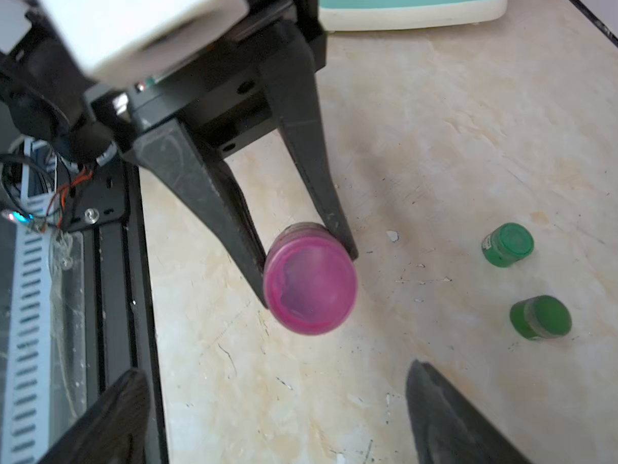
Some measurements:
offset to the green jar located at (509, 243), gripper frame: Right by 22.5 cm, down by 10.3 cm, forward by 21.5 cm.
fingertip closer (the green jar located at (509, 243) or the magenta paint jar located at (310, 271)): The magenta paint jar.
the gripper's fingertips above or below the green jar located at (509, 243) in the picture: Below.
